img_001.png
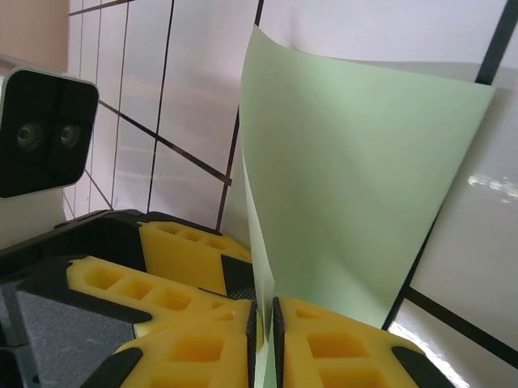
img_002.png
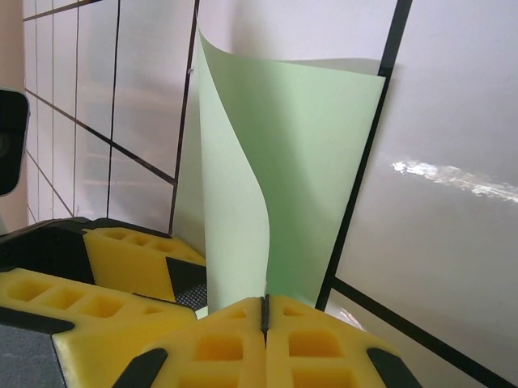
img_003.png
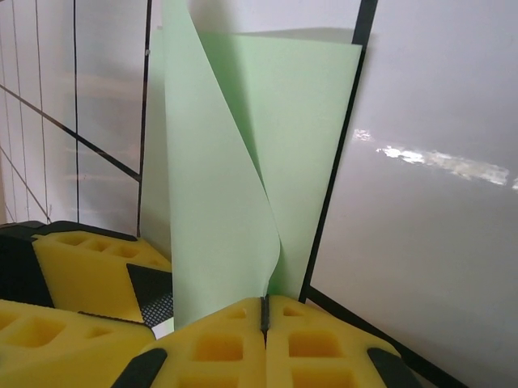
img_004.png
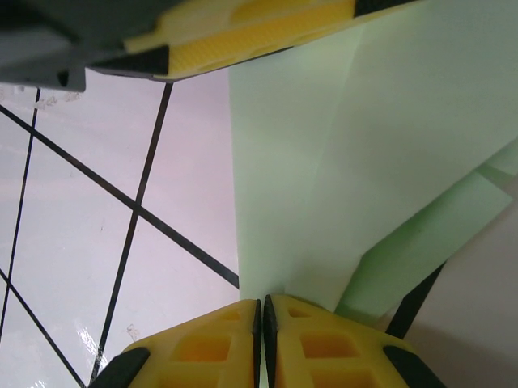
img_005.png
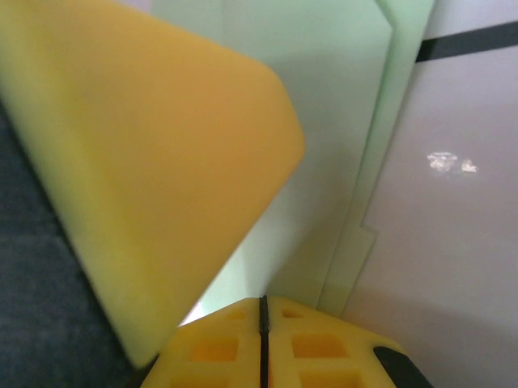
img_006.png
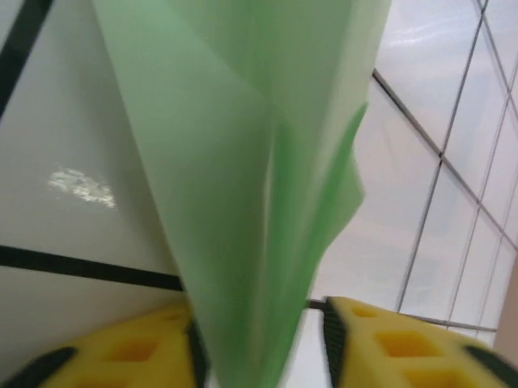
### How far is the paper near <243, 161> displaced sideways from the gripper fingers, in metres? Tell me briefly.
From here, 0.006 meters to the left.

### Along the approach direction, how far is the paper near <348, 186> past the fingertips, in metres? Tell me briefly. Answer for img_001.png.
Roughly 0.032 meters ahead of the tips.

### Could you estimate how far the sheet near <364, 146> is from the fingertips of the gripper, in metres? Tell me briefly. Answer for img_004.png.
Around 0.055 meters, I'd say.

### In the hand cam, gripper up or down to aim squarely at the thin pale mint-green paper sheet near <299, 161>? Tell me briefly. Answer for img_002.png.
Up, as the camera sees it.

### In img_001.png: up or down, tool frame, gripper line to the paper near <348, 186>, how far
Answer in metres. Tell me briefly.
Target offset 0.027 meters up.

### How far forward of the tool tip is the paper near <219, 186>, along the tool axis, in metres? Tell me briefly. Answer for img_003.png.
I'd say 0.023 meters.

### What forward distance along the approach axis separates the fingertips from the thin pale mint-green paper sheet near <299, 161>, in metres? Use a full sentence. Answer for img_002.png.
The thin pale mint-green paper sheet near <299, 161> is 0.032 meters ahead.

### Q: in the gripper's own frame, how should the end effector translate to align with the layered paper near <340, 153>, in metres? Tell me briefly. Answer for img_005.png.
Jog 0.017 meters to the right and 0.049 meters up.

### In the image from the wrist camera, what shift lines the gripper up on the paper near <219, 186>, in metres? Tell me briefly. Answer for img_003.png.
Roughly 0.014 meters to the left and 0.031 meters up.

